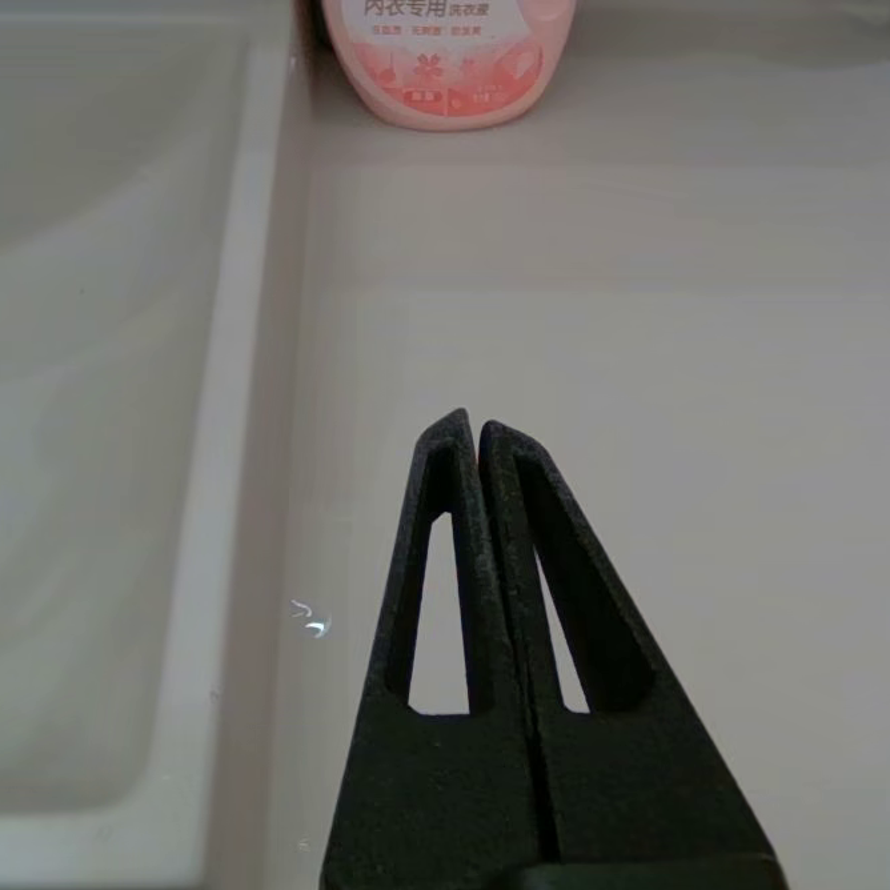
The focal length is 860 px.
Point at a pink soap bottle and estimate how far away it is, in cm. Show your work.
Pixel: (449, 61)
Opposite edges: (343, 65), (556, 65)
Size in the image = 556 - 343 = 213 px
Actual size ~ 9.3 cm
Depth = focal length * actual size / size in the image = 860 * 9.3 / 213 = 37.5 cm
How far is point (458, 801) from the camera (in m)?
0.074
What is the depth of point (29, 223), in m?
0.397
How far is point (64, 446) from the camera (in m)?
0.347
